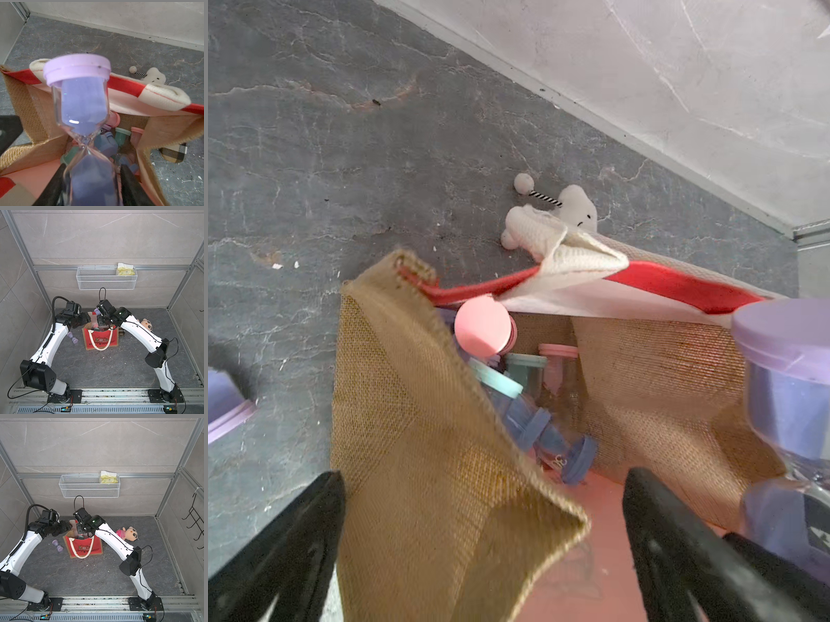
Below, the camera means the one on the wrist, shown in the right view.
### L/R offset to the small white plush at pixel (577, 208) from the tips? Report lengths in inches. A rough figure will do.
Just about 4 in to the right.

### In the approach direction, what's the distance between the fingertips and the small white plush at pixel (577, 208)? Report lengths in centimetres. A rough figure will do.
Looks like 32 cm.

